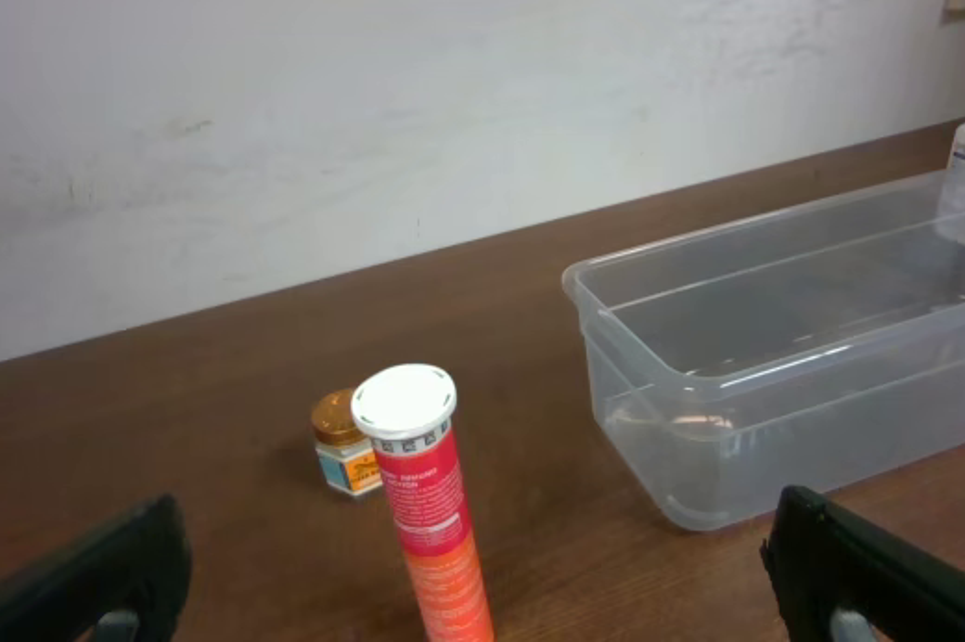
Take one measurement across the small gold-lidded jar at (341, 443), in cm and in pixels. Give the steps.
Actual size ≈ 5.8 cm
Edges: (325, 397), (359, 493)
Size in pixels = √((359 - 325)² + (493 - 397)²) = 102 px
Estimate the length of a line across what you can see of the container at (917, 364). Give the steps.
Actual size ≈ 15.7 cm
Edges: (811, 204), (879, 472)
Size in pixels = √((879 - 811)² + (472 - 204)²) = 276 px
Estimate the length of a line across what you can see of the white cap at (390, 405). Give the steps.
Actual size ≈ 3.1 cm
Edges: (355, 417), (454, 384)
Size in pixels = √((454 - 355)² + (417 - 384)²) = 104 px
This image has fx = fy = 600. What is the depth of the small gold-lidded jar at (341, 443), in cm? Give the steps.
Depth = focal length × actual size / size in pixels = 600 × 5.8 / 102 = 34.1 cm
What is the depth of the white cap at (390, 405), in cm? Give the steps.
Depth = focal length × actual size / size in pixels = 600 × 3.1 / 104 = 17.9 cm
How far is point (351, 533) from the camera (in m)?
0.326
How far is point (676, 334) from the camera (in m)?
0.364
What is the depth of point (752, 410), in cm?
24.1
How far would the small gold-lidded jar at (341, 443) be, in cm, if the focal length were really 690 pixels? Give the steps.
Depth = focal length × actual size / size in pixels = 690 × 5.8 / 102 = 39.2 cm
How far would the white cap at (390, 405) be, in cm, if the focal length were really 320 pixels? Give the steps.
Depth = focal length × actual size / size in pixels = 320 × 3.1 / 104 = 9.5 cm
